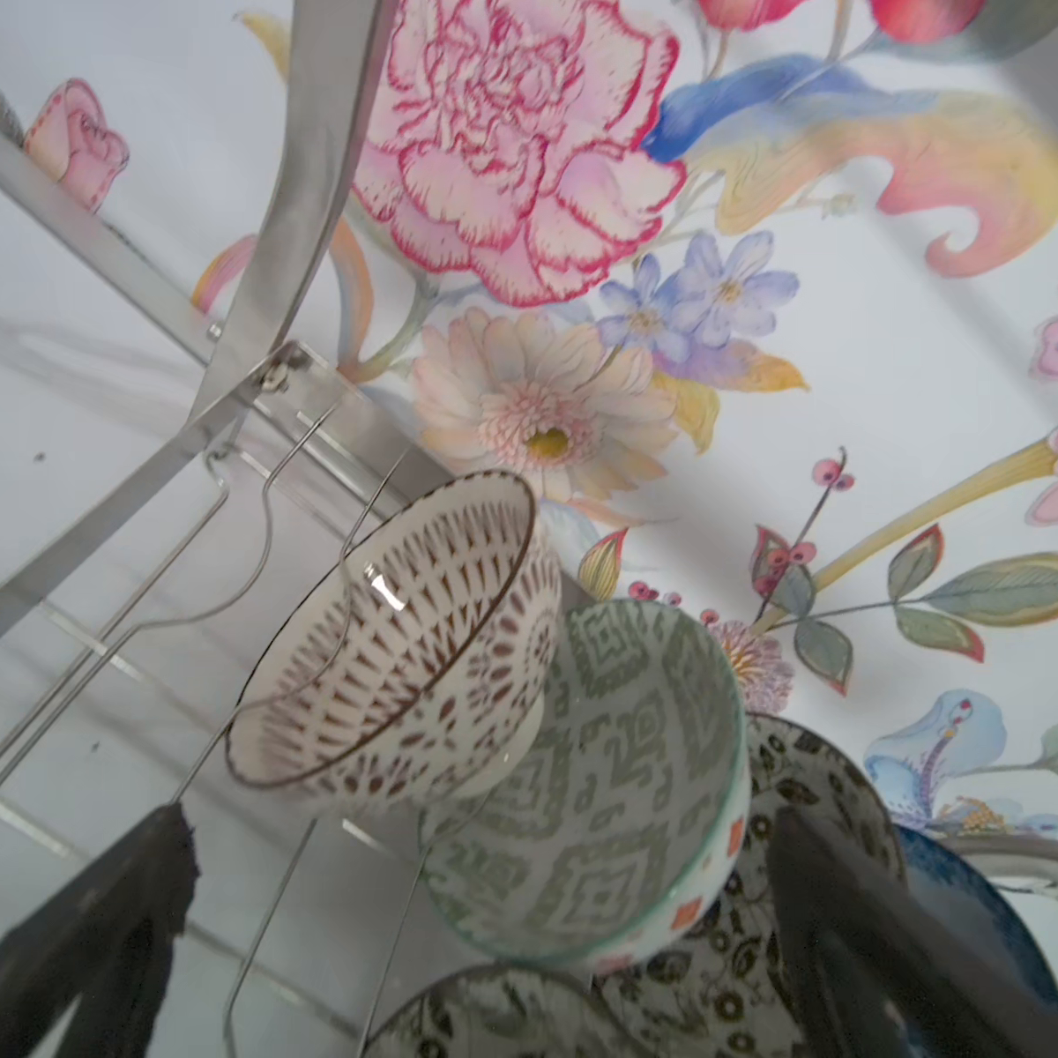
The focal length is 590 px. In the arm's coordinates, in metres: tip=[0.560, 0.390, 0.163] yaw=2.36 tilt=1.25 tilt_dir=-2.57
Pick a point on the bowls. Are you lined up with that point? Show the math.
Bowls: at (402, 642)
Spot straight below the gripper: (212, 942)
Gap right in the image ≈ 0.034 m
Gap up in the image ≈ 0.087 m
Image right, in the arm's axes = (cos(yaw), sin(yaw)) = (cos(2.36), sin(2.36)) = (-0.710, 0.704)
Image up, in the arm's axes = (-sin(yaw), cos(yaw)) = (-0.704, -0.710)
Move = gap right × image right + gap up × image up = 0.034 × (-0.710, 0.704) + 0.087 × (-0.704, -0.710) = (-0.085, -0.038) m
New position = tip + move = (0.560, 0.390) + (-0.085, -0.038) = (0.475, 0.352) m
Length of the move = √((-0.085)² + (-0.038)²) = 0.093 m
Lined up (within 0.02 m)? 0.093 ≥ 0.02, so no
